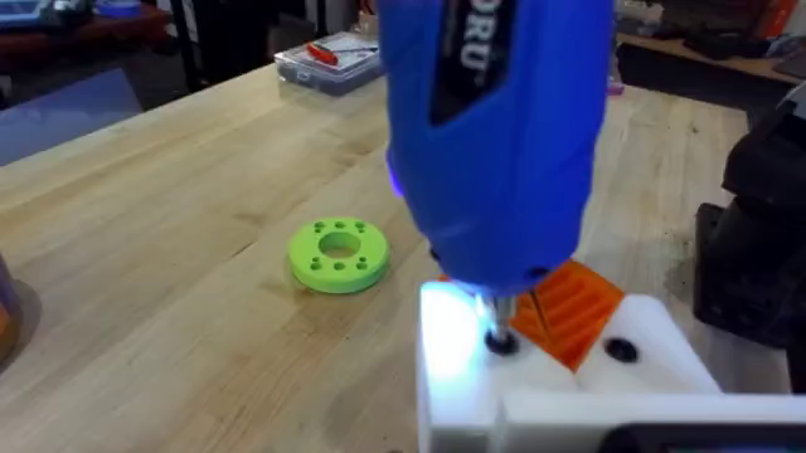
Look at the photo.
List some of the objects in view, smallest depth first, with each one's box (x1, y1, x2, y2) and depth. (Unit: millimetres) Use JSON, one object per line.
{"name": "black plastic device", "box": [694, 99, 806, 349], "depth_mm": 395}
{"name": "green plastic ring", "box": [288, 218, 389, 294], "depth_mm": 421}
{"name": "red screwdriver", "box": [306, 43, 378, 65], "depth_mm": 742}
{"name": "clear plastic case", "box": [275, 31, 383, 96], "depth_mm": 747}

